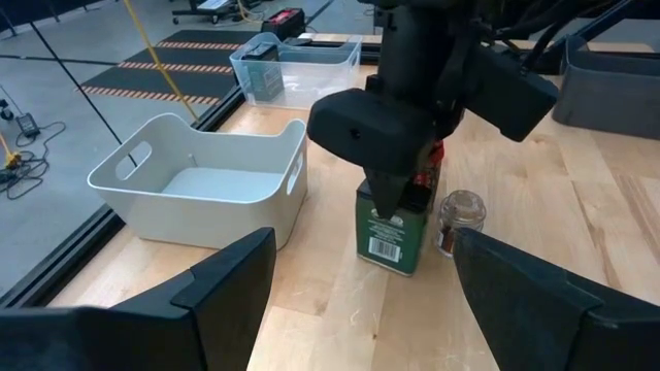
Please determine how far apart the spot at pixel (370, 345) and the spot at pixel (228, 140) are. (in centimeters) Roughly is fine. 28 cm
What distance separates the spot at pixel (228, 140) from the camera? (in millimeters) 407 mm
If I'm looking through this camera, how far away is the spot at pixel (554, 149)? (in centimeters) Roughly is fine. 43 cm
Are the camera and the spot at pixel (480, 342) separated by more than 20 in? no
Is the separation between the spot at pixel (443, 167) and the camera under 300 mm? no
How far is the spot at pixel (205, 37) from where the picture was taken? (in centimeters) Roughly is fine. 353 cm
